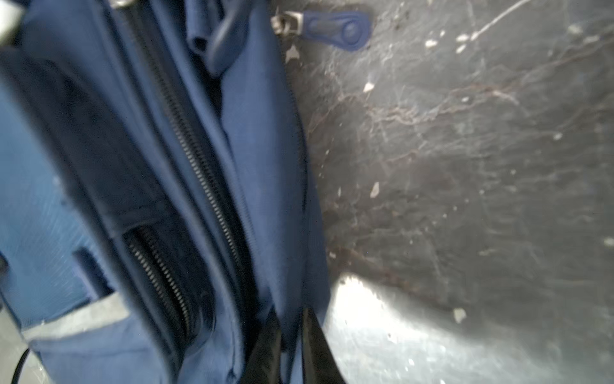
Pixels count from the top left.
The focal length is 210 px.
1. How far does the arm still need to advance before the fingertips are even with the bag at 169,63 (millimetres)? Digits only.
26
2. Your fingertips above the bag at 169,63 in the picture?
no
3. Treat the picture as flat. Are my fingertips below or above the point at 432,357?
above
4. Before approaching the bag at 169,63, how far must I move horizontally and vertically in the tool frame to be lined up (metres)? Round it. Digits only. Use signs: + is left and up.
+0.04, +0.09
